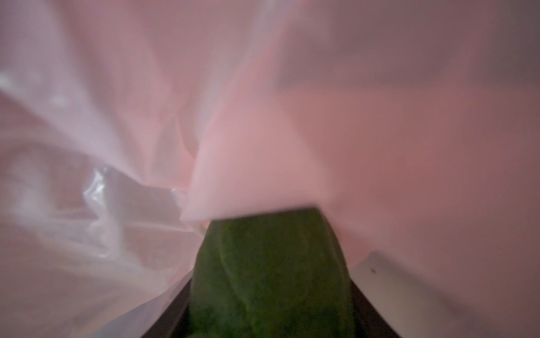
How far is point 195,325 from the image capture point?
0.065m

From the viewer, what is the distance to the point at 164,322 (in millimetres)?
61

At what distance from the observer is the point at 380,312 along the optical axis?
0.124m

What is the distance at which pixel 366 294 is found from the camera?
12.9 cm

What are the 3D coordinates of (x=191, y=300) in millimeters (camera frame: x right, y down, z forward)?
(-27, 46, 68)

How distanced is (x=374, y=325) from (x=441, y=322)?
0.308ft

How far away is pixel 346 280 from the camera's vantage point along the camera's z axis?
0.074 m

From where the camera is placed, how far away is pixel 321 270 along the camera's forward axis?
0.233 feet

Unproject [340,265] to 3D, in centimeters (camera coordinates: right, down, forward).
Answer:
(3.0, 3.8, 7.7)

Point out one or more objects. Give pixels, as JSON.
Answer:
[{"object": "dark green fruit", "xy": [271, 263]}]

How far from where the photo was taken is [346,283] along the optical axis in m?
0.073

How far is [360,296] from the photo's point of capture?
0.229 feet
